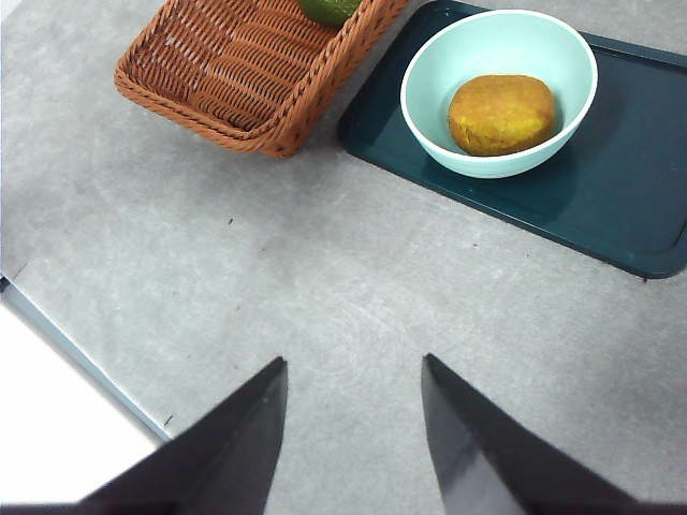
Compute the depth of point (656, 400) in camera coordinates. about 10.7 inches
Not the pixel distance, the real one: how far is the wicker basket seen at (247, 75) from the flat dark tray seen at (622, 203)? about 13.0 inches
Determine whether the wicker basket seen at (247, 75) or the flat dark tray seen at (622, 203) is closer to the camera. the flat dark tray
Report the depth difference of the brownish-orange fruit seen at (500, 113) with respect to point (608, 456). about 1.8 inches
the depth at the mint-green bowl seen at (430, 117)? about 13.7 inches
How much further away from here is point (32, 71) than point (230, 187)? about 5.8 inches
